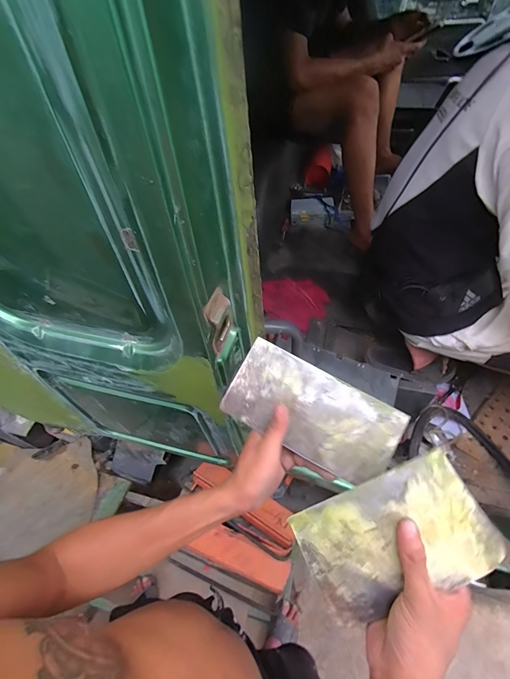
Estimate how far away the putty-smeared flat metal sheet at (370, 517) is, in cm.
29.8
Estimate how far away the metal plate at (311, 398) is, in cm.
36.5
